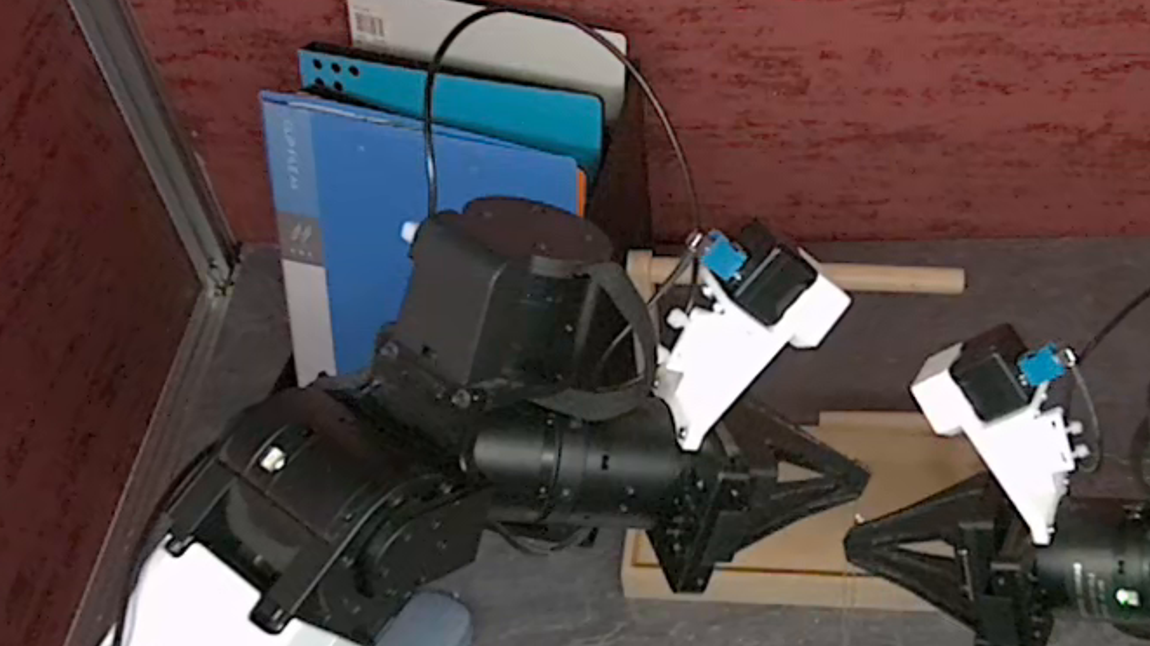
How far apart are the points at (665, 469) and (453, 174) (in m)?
0.445
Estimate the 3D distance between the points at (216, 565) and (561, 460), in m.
0.132
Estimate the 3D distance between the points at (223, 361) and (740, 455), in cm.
80.6
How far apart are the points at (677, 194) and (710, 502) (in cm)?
74.8
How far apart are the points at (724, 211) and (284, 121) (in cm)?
46.2
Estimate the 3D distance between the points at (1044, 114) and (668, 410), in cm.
71.6
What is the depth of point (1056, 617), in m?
0.572
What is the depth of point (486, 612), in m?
0.986
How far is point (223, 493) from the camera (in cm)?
42.8
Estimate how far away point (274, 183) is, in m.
0.928
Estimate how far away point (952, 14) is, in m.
1.060
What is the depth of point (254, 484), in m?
0.427
